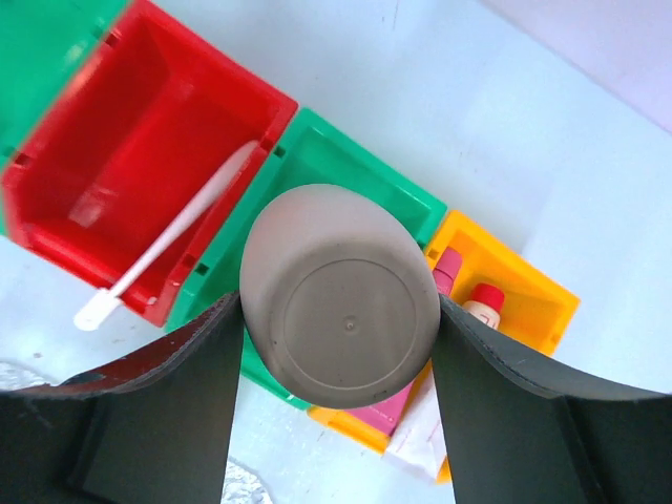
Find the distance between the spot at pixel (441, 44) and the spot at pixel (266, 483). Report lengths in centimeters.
About 40.7 centimetres apart.

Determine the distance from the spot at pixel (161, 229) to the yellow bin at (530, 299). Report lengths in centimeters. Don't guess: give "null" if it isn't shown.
Around 29.5 centimetres, point to point.

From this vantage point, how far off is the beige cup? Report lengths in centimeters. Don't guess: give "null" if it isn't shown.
Estimated at 11.5 centimetres.

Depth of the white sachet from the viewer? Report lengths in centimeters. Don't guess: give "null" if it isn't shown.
Roughly 30.0 centimetres.

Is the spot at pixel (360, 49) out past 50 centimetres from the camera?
nope

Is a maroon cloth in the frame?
nope

